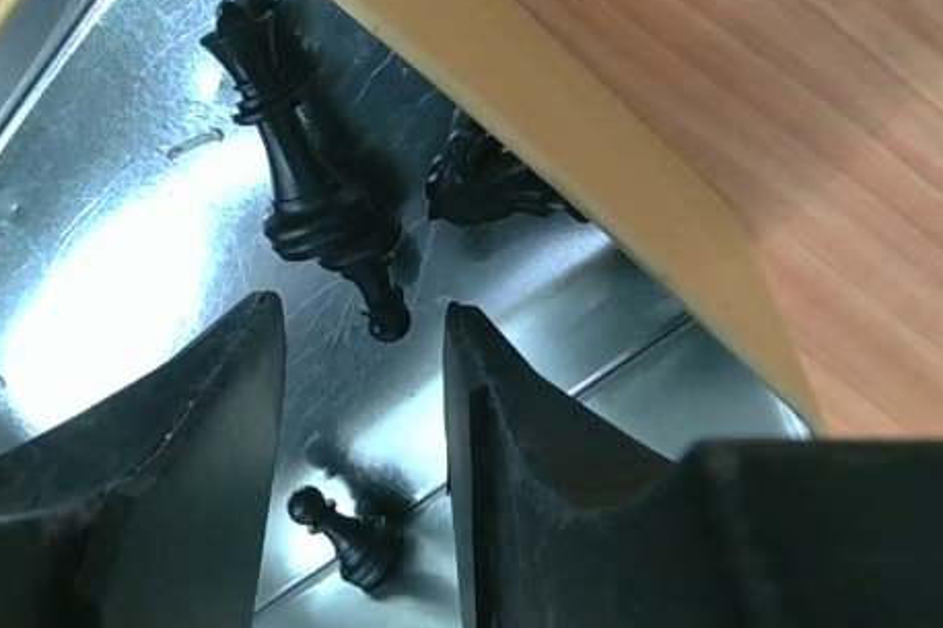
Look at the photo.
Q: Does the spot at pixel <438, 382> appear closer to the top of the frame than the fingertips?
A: No.
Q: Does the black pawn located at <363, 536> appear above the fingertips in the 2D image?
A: No.
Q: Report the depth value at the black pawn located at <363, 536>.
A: 7.4 in.
